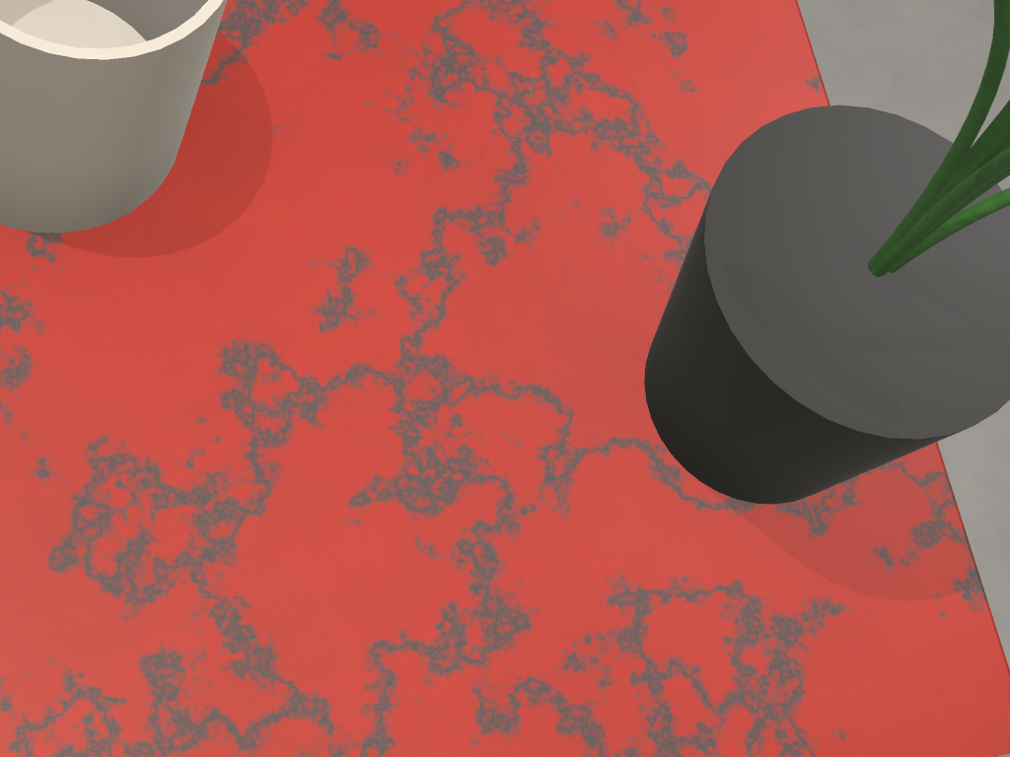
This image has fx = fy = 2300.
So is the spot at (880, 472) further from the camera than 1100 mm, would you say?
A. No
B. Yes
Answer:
A
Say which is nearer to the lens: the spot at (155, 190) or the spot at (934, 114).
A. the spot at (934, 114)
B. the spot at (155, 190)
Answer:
B
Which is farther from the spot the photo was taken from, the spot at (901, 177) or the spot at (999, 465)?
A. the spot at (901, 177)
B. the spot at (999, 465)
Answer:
B
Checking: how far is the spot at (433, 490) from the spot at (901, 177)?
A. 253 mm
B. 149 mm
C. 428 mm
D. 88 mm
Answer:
B
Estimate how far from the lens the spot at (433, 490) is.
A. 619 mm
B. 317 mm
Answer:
A
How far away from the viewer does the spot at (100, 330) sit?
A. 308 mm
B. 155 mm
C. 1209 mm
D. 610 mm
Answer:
D
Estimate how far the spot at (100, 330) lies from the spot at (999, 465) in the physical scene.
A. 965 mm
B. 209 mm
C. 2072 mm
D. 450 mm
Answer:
A
